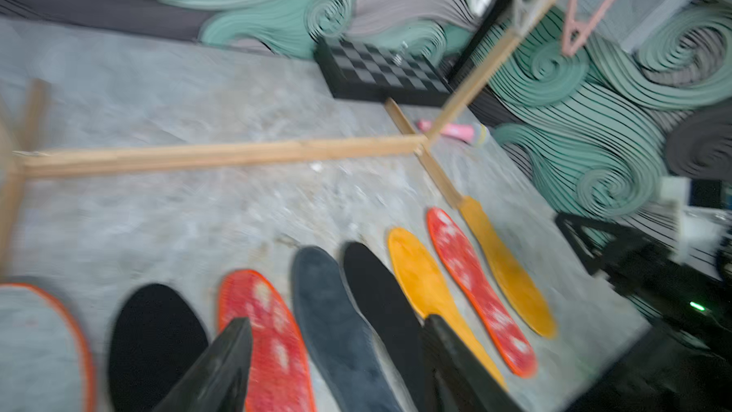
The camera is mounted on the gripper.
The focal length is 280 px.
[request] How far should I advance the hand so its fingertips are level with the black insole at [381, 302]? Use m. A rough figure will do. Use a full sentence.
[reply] Measured along the approach axis, the fingertips are short of the black insole at [381, 302] by 0.18 m.
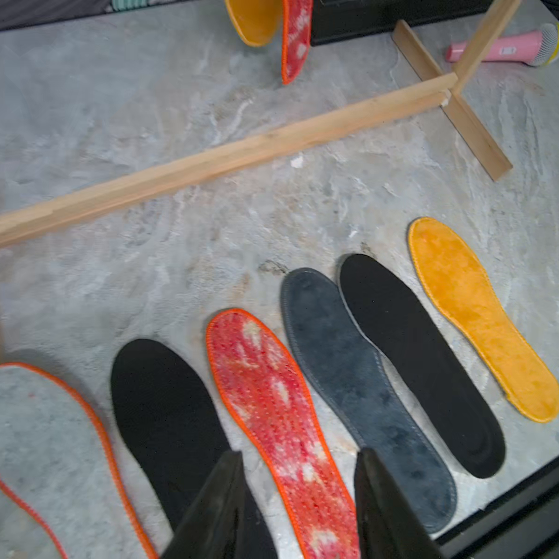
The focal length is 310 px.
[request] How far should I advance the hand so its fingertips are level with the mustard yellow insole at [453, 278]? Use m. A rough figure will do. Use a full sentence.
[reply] Measured along the approach axis, the fingertips are short of the mustard yellow insole at [453, 278] by 0.26 m.
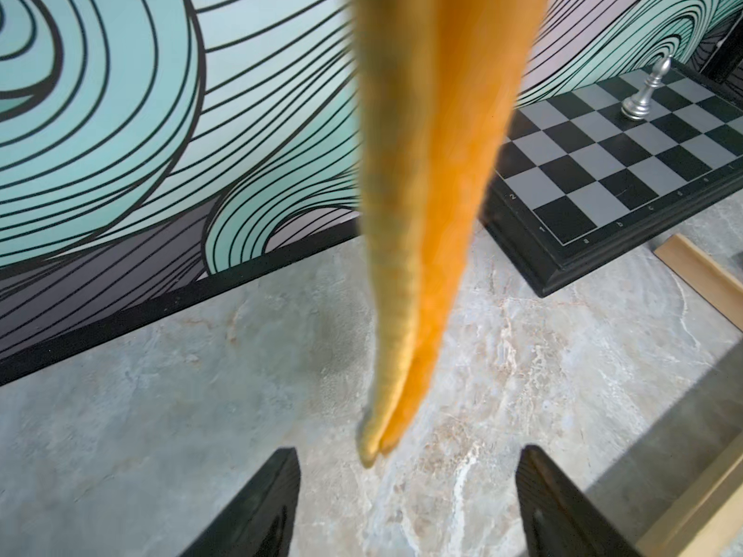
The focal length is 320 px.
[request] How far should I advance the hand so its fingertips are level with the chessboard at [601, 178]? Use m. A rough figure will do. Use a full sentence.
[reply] Measured along the approach axis, the fingertips are short of the chessboard at [601, 178] by 0.24 m.
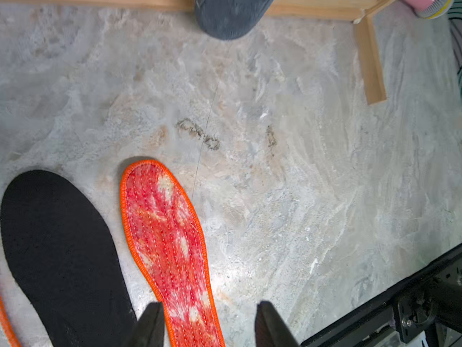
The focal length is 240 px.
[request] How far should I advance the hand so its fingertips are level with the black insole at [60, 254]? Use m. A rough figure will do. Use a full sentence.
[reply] Measured along the approach axis, the fingertips are short of the black insole at [60, 254] by 0.10 m.
